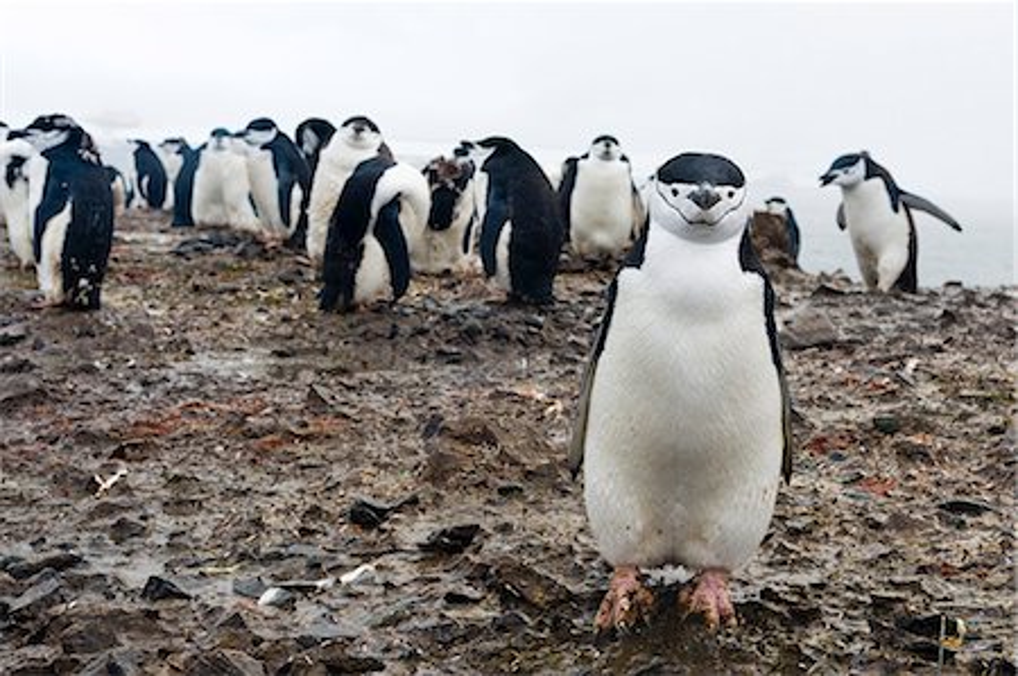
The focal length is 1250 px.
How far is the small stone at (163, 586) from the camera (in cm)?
321.7
